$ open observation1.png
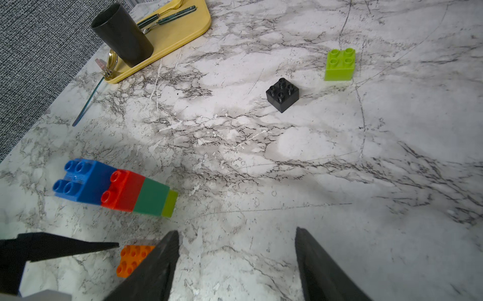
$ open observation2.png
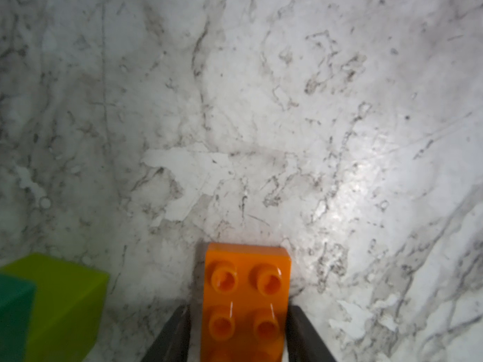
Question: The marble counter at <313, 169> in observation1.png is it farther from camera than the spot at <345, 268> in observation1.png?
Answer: Yes

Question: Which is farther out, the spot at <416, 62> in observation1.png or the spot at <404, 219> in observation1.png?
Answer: The spot at <416, 62> in observation1.png

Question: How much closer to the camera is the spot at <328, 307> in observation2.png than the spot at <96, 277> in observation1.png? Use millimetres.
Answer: 136 millimetres

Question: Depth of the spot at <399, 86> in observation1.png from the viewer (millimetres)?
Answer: 200 millimetres

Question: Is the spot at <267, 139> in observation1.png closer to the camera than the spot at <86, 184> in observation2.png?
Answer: No

